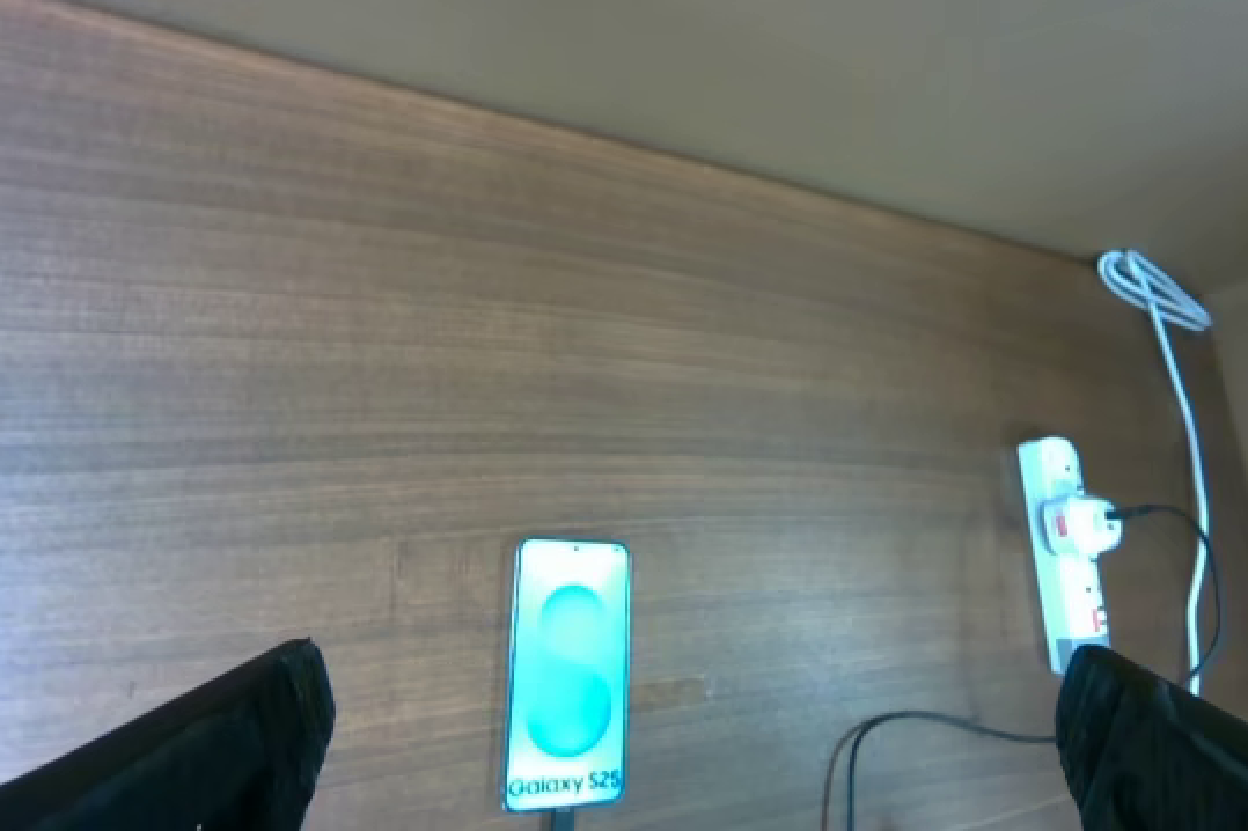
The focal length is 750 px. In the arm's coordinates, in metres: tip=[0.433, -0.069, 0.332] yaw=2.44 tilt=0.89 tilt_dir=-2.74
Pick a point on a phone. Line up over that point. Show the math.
Phone: pixel (573, 575)
Going straight down, the gripper lands at: (375, 658)
Offset right in the image ≈ 0.103 m
Offset up in the image ≈ 0.047 m
Image right, in the arm's axes = (cos(yaw), sin(yaw)) = (cos(2.44), sin(2.44)) = (-0.764, 0.645)
Image up, in the arm's axes = (-sin(yaw), cos(yaw)) = (-0.645, -0.764)
Move = offset right × image right + offset up × image up = 0.103 × (-0.764, 0.645) + 0.047 × (-0.645, -0.764) = (-0.109, 0.031) m
Goal = tip + move = (0.433, -0.069) + (-0.109, 0.031) = (0.324, -0.038) m
Length of the move = √((-0.109)² + 0.031²) = 0.113 m
Lined up before the move (within 0.02 m)? 0.113 ≥ 0.02, so no
